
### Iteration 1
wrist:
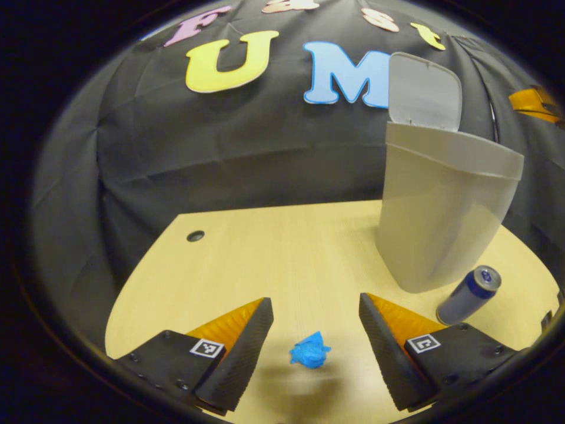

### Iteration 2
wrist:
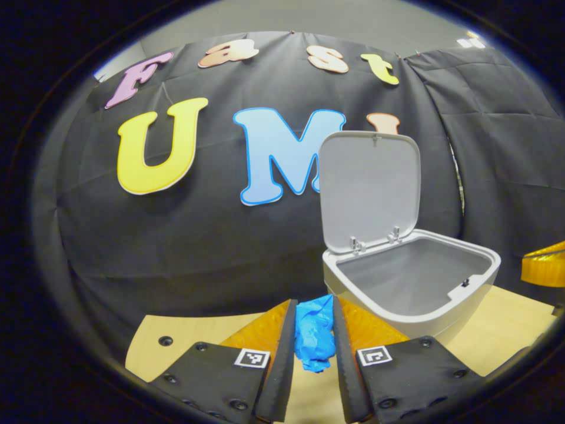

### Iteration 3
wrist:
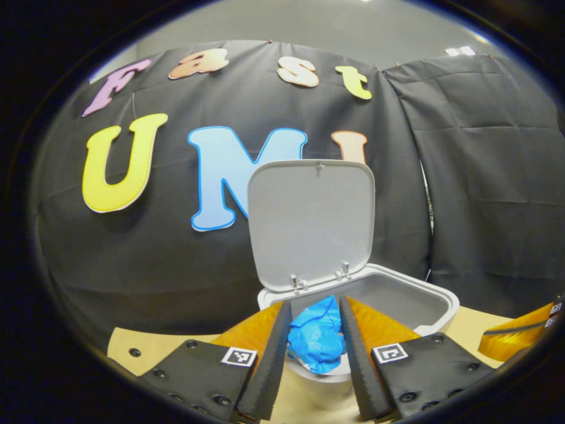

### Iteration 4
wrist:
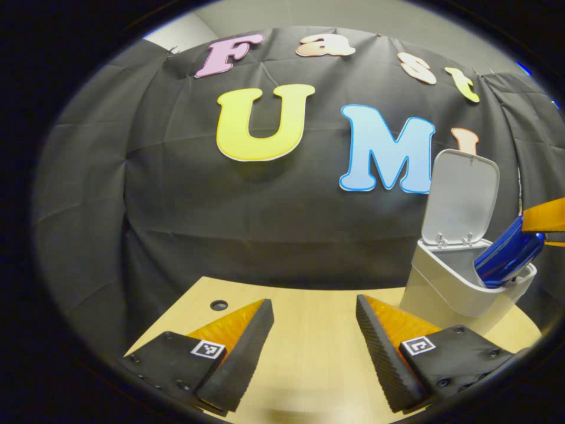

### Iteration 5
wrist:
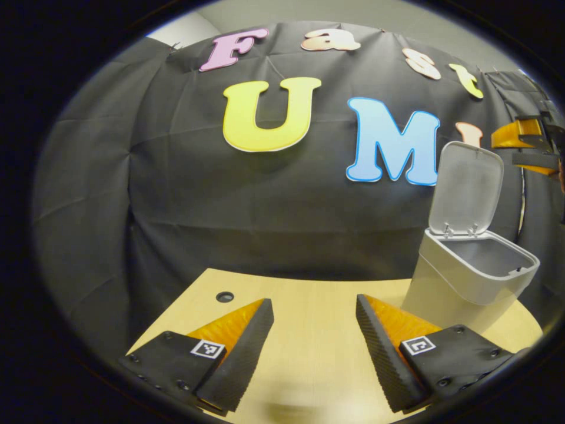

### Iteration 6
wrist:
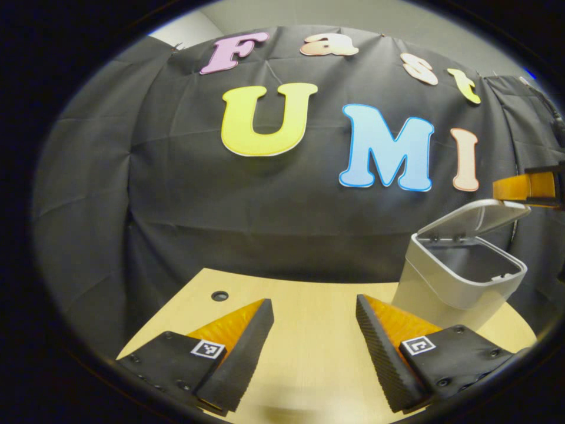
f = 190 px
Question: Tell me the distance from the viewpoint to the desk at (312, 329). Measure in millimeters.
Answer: 368 mm

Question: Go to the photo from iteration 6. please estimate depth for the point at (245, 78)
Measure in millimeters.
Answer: 575 mm

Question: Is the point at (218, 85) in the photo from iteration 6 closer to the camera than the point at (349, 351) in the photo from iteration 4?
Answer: Nope

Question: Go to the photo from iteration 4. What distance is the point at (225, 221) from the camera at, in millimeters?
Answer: 620 mm

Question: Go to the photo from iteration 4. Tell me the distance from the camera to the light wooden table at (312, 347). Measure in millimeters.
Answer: 314 mm

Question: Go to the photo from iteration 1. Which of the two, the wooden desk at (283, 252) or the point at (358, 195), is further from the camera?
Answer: The point at (358, 195)

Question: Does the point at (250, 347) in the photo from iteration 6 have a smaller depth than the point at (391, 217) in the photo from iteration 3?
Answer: Yep

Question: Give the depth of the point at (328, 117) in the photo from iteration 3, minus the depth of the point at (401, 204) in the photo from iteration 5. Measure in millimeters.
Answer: 97 mm

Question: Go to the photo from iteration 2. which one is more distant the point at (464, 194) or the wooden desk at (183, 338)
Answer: The point at (464, 194)

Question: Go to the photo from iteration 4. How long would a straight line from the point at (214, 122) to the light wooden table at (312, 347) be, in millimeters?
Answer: 822 mm

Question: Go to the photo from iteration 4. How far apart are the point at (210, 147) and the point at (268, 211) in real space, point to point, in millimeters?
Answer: 331 mm

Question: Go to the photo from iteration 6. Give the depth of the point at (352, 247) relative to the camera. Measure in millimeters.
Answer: 594 mm

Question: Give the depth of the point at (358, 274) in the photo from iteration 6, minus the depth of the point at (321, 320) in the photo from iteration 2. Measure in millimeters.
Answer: 497 mm

